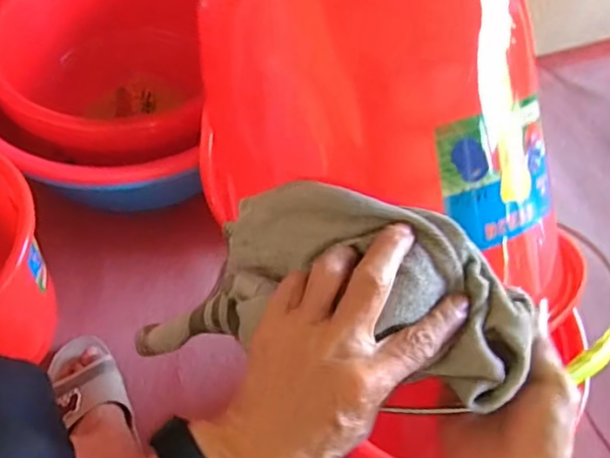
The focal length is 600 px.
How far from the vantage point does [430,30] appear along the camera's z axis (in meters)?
0.40

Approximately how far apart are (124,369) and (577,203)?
2.759 ft

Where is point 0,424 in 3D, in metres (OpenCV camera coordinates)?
(-0.265, 0.170, 0.526)

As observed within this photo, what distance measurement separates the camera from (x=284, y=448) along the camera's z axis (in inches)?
12.98

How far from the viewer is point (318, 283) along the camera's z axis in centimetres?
34.3

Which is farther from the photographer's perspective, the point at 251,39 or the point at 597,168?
the point at 597,168

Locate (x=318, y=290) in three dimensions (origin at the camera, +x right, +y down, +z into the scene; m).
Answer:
(0.007, 0.035, 0.343)

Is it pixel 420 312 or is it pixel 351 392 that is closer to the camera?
pixel 351 392

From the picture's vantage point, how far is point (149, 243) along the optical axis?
0.94 metres

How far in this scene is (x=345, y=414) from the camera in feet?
1.09

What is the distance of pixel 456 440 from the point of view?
1.224 ft

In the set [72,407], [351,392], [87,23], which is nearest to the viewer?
[351,392]

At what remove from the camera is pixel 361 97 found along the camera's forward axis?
0.42 metres

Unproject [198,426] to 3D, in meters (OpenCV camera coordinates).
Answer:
(-0.061, 0.113, 0.347)

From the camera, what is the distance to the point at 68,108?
3.676ft

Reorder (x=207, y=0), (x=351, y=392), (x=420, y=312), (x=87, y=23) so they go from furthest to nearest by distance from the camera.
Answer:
(x=87, y=23)
(x=207, y=0)
(x=420, y=312)
(x=351, y=392)

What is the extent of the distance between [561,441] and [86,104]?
1026 millimetres

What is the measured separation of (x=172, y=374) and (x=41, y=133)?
0.40 meters

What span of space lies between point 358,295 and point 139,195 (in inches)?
23.93

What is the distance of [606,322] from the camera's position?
0.96m

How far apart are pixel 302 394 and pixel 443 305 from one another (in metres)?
0.10

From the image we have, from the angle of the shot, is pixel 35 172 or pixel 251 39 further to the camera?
pixel 35 172

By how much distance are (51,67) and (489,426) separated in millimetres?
984
